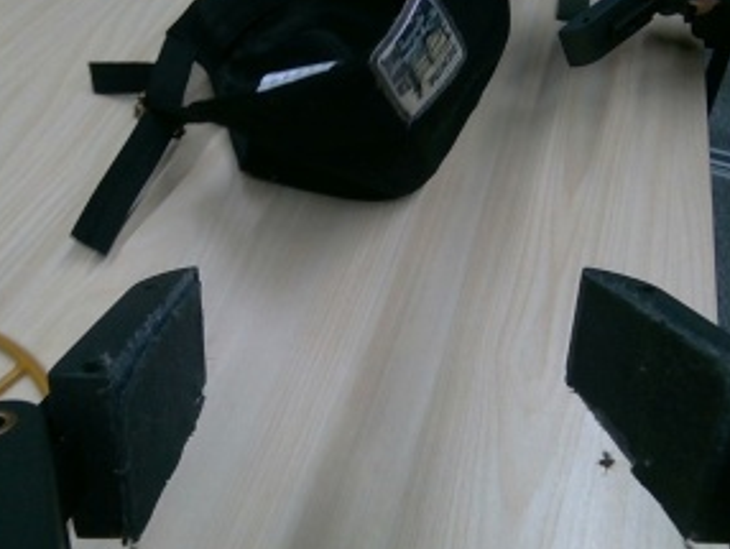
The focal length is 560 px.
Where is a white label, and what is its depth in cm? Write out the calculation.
Position in the image: (419, 54)
Edge pixels: (390, 98), (446, 15)
Size in pixels = √((446 − 390)² + (98 − 15)²) = 100 px
Real size ≈ 3.2 cm
Distance from the camera = focal length × real size / size in pixels = 560 × 3.2 / 100 = 17.9 cm
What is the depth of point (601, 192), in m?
0.276
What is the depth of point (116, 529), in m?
0.070
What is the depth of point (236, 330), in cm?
22.6
